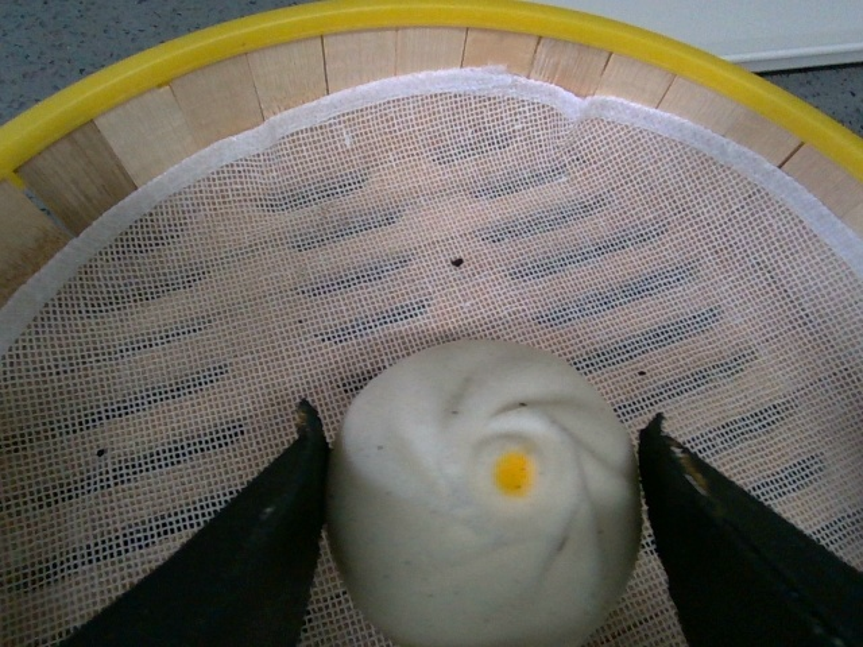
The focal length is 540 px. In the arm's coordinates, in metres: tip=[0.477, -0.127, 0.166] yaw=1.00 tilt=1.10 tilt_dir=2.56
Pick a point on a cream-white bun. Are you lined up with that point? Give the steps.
Cream-white bun: at (479, 494)
Where the gripper would land, going straight down: (477, 444)
Offset right in the picture ≈ -0.003 m
Offset up in the picture ≈ -0.015 m
Picture right, in the arm's axes = (cos(yaw), sin(yaw)) = (cos(1.00), sin(1.00)) = (0.540, 0.841)
Picture up, in the arm's axes = (-sin(yaw), cos(yaw)) = (-0.841, 0.540)
Move = offset right × picture right + offset up × picture up = -0.003 × (0.540, 0.841) + (-0.015) × (-0.841, 0.540) = (0.011, -0.011) m
New position = tip + move = (0.477, -0.127) + (0.011, -0.011) = (0.488, -0.138) m
Length of the move = √(0.011² + (-0.011)²) = 0.016 m
Lined up (within 0.02 m)? 0.016 < 0.02, so yes
